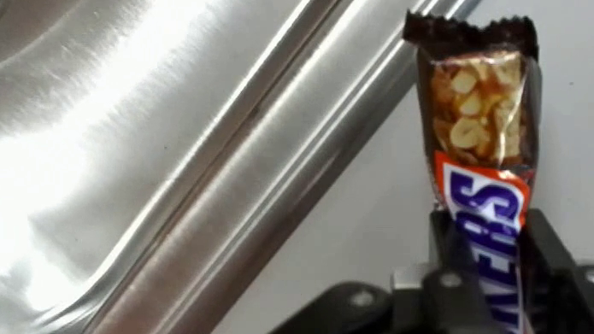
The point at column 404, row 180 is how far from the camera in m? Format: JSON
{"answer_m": 0.201}
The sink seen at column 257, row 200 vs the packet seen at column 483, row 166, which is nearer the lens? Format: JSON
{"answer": "packet"}
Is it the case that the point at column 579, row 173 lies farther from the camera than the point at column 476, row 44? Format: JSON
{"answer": true}
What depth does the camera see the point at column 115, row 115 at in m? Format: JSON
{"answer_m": 0.350}
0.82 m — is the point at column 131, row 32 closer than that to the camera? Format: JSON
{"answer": true}
